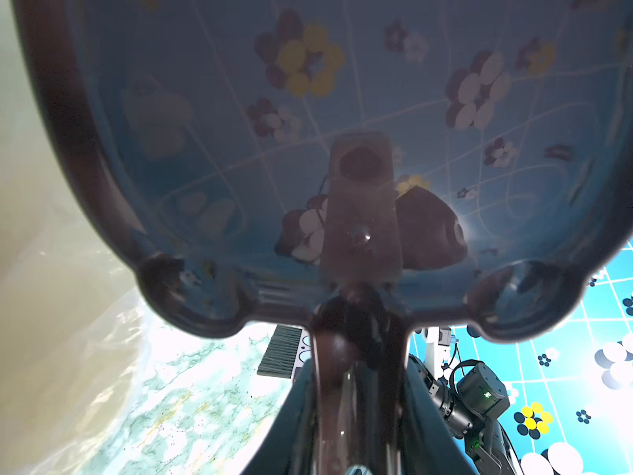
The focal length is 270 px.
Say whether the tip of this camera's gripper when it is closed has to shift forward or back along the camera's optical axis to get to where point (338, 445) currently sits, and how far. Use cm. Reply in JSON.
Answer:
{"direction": "back", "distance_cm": 3.3}

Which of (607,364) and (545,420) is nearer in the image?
(607,364)

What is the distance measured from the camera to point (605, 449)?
621 millimetres

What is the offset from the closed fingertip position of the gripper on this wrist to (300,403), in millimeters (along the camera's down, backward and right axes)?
(-6, 25, -18)

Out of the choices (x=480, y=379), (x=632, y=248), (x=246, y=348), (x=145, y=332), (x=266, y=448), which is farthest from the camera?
(x=632, y=248)

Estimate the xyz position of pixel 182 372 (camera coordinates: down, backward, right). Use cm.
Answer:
(18.2, -43.6, -18.9)

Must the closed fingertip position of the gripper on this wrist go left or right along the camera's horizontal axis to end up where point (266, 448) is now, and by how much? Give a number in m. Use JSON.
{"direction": "left", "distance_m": 0.024}

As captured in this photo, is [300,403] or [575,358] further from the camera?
[575,358]

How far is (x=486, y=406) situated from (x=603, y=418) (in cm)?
53.8

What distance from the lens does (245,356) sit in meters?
0.536

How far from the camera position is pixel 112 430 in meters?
0.360

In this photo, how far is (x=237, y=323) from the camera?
9.0 cm

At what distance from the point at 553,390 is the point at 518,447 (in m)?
0.190

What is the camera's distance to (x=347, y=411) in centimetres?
7.1

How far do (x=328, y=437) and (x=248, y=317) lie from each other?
4.0 centimetres

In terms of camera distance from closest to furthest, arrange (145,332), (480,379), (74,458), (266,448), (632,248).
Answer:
1. (266,448)
2. (74,458)
3. (145,332)
4. (480,379)
5. (632,248)

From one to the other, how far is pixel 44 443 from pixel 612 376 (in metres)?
1.114

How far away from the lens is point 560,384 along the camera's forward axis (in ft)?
2.260

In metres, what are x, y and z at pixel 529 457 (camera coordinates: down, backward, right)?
(0.590, -0.712, 0.608)

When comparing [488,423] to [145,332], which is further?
[488,423]

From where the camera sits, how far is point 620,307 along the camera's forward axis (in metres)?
0.628

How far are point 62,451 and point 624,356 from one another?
1119 mm

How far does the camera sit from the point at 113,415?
363mm

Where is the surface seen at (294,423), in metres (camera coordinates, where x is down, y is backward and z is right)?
(0.040, -0.065, -0.004)

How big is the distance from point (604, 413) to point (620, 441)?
61 millimetres

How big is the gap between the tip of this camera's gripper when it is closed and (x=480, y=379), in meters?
0.488

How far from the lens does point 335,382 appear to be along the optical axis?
0.076m
